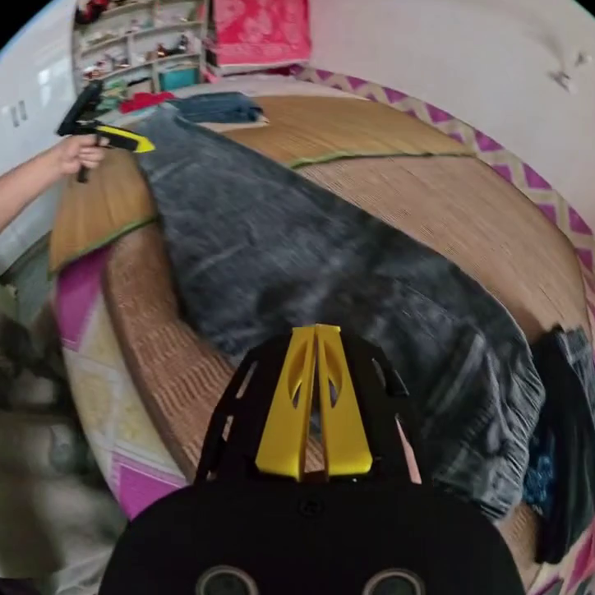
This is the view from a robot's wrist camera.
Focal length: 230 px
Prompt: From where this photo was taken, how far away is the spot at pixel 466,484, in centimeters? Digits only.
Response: 22

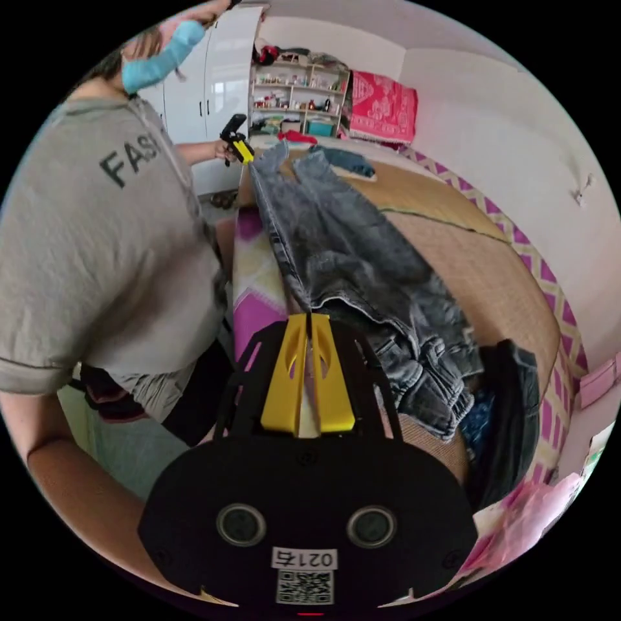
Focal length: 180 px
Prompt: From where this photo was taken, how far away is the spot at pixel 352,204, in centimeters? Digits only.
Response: 83

